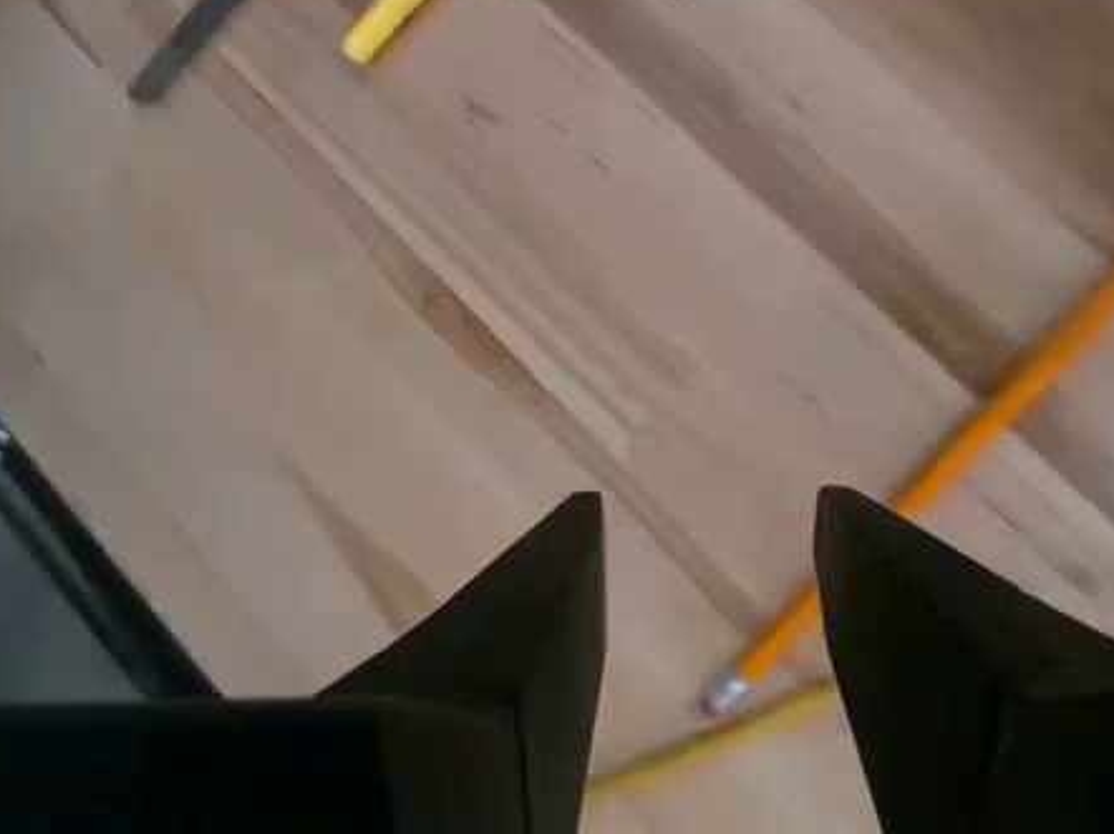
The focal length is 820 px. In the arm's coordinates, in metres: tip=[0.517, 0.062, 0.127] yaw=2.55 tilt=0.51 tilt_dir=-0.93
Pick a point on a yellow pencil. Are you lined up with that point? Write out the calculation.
Yellow pencil: pixel (394, 6)
Where the gripper would land: (887, 374)
Offset right in the picture ≈ -0.146 m
Offset up in the picture ≈ 0.102 m
Picture right, in the arm's axes = (cos(yaw), sin(yaw)) = (cos(2.55), sin(2.55)) = (-0.830, 0.558)
Picture up, in the arm's axes = (-sin(yaw), cos(yaw)) = (-0.558, -0.830)
Move = offset right · picture right + offset up · picture up = -0.146 · (-0.830, 0.558) + 0.102 · (-0.558, -0.830) = (0.064, -0.166) m
Goal = tip + move = (0.517, 0.062) + (0.064, -0.166) = (0.581, -0.104) m
Length of the move = √(0.064² + (-0.166)²) = 0.178 m
Lined up (within 0.02 m)? 0.178 ≥ 0.02, so no
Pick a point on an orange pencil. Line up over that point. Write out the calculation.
Orange pencil: pixel (1072, 341)
Where the gripper would land: (887, 374)
Offset right in the picture ≈ 0.042 m
Offset up in the picture ≈ 0.013 m
Picture right, in the arm's axes = (cos(yaw), sin(yaw)) = (cos(2.55), sin(2.55)) = (-0.830, 0.558)
Picture up, in the arm's axes = (-sin(yaw), cos(yaw)) = (-0.558, -0.830)
Move = offset right · picture right + offset up · picture up = 0.042 · (-0.830, 0.558) + 0.013 · (-0.558, -0.830) = (-0.042, 0.013) m
Goal = tip + move = (0.517, 0.062) + (-0.042, 0.013) = (0.475, 0.075) m
Length of the move = √((-0.042)² + 0.013²) = 0.044 m
Lined up already (within 0.02 m)? 0.044 ≥ 0.02, so no
